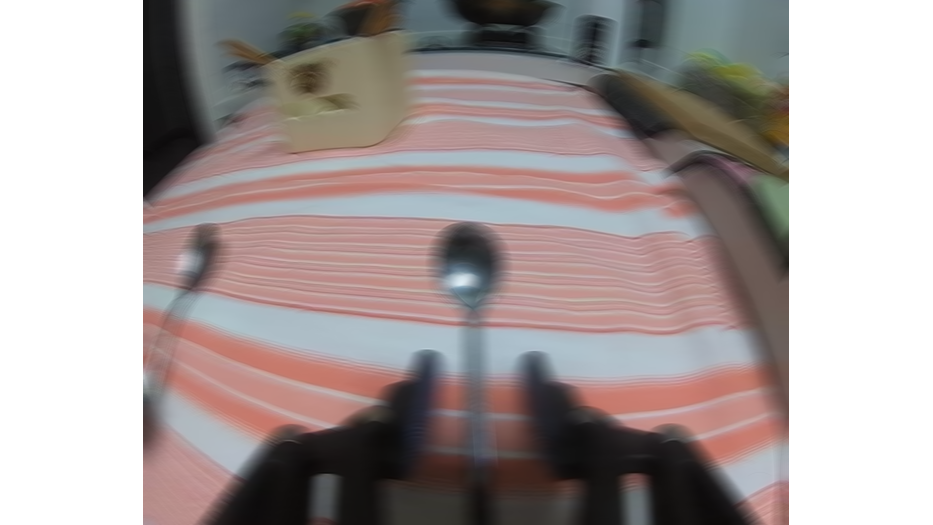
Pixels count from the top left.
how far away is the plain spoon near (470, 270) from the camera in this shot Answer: 15.7 cm
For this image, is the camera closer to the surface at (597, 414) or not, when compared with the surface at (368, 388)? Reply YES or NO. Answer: YES
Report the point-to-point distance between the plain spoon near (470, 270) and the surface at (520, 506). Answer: 11.8 cm
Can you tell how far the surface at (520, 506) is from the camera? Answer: 8.6 cm
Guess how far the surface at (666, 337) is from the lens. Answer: 13.3 cm
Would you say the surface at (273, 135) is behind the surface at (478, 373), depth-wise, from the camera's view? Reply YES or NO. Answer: YES
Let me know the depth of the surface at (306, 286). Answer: 16.6 cm
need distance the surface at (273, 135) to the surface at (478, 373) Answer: 48.6 cm
